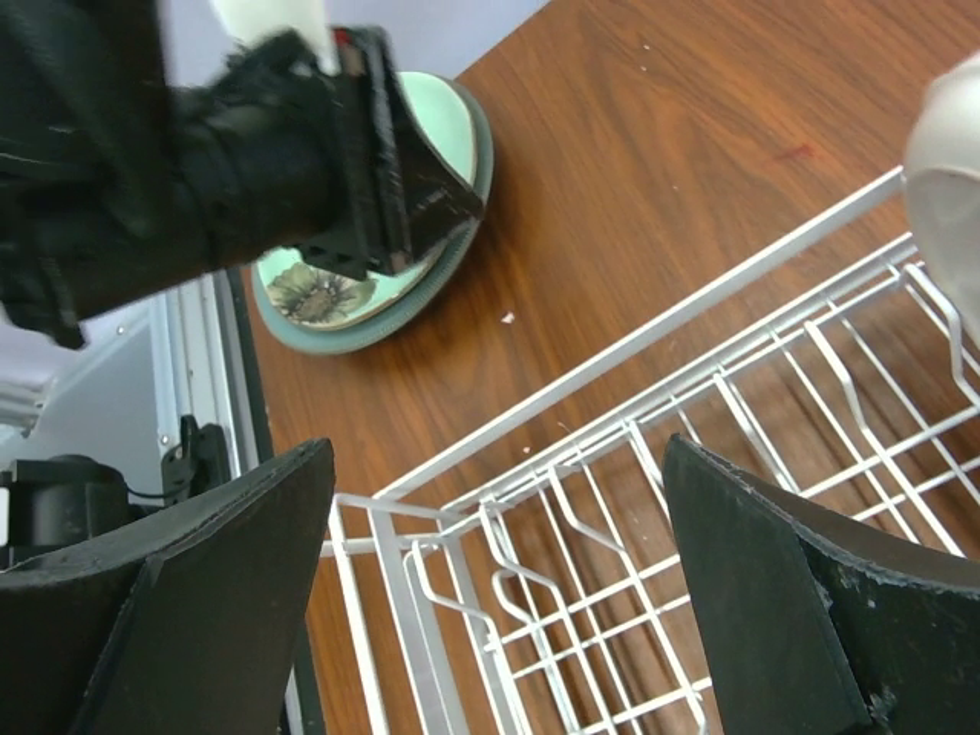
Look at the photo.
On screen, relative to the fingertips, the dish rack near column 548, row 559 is lower.
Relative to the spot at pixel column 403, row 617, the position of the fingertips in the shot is higher.
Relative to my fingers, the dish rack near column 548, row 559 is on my right.
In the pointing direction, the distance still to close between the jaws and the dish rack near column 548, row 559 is 53 mm.
